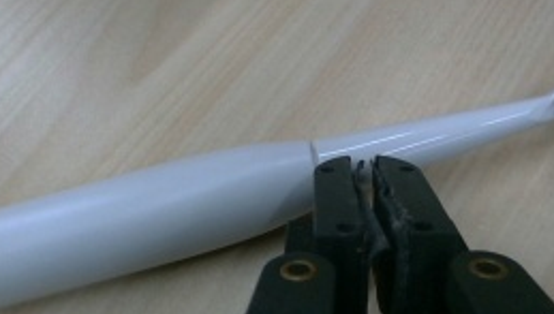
Input: Between point (285, 73) and point (174, 300), which is nearer the lens?
Output: point (174, 300)
Input: Determine the additional camera distance of point (56, 257) over point (422, 233). Round it.
Output: 5 cm
Input: At what distance from the camera does point (540, 174) appear? Round it.
Output: 11 cm
Input: What's the depth of point (454, 171) in this frame? Round it.
Output: 12 cm
Input: Estimate depth: point (471, 28). Round it.
Output: 14 cm
Input: If you stretched a string from point (285, 73) straight to point (454, 171), how long would it be? Round it.
Output: 6 cm
Input: Distance, point (56, 257) to point (471, 28)? Round it.
Output: 13 cm
